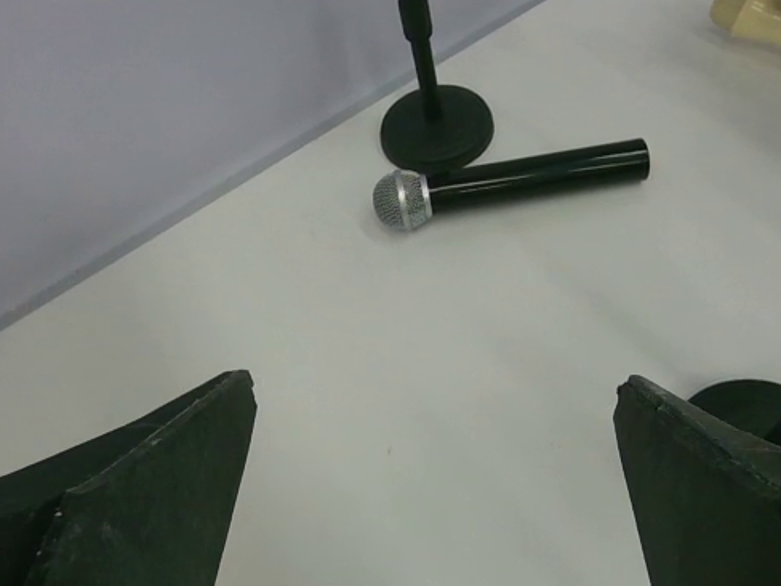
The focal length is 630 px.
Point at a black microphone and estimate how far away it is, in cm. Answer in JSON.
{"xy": [408, 197], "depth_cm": 51.1}
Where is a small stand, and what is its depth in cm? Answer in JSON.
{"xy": [440, 127], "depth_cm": 58.9}
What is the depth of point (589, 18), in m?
0.67
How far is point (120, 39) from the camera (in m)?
0.50
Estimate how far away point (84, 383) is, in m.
0.52
